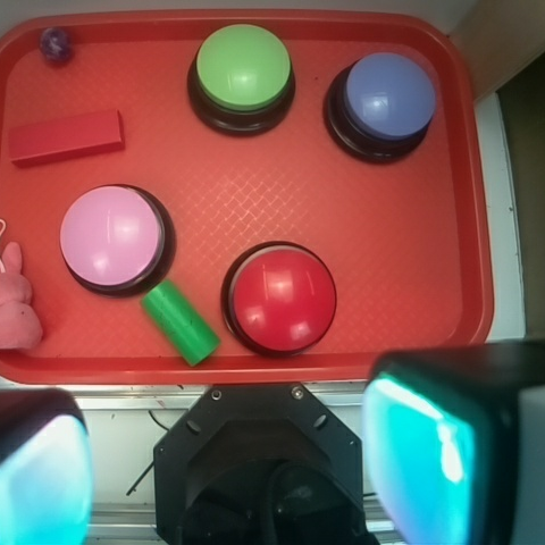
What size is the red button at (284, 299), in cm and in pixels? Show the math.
Real size: about 8.1 cm
Edges: (221, 299), (335, 299)
Size in the image = 335 - 221 = 114 px
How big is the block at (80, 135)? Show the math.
Real size: about 9.3 cm
Edges: (8, 148), (123, 128)
Size in the image = sqrt((123 - 8)^2 + (148 - 128)^2) = 117 px
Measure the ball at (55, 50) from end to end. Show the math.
Real size: about 2.9 cm
Edges: (52, 27), (58, 64)
Size in the image = sqrt((58 - 52)^2 + (64 - 27)^2) = 37 px
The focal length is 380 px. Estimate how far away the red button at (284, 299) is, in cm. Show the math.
Depth = focal length * real size / size in the image = 380 * 8.1 / 114 = 27.0 cm
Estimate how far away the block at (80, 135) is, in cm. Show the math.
Depth = focal length * real size / size in the image = 380 * 9.3 / 117 = 30.2 cm
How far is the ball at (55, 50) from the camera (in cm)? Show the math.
Depth = focal length * real size / size in the image = 380 * 2.9 / 37 = 29.8 cm
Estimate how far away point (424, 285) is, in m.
0.296
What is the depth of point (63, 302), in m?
0.290
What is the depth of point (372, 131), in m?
0.275
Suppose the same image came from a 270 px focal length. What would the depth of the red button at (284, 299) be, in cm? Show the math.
Depth = focal length * real size / size in the image = 270 * 8.1 / 114 = 19.2 cm
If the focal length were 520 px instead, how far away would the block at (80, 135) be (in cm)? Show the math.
Depth = focal length * real size / size in the image = 520 * 9.3 / 117 = 41.3 cm
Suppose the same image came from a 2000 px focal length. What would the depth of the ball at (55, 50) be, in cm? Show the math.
Depth = focal length * real size / size in the image = 2000 * 2.9 / 37 = 156.8 cm
